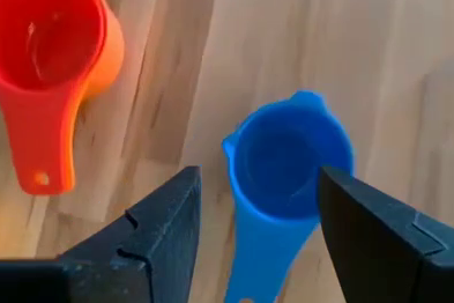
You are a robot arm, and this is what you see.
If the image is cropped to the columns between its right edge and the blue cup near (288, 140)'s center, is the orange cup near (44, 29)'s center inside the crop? no
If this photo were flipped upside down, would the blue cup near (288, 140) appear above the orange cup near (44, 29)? yes
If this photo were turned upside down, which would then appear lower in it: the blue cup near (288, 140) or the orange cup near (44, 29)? the orange cup
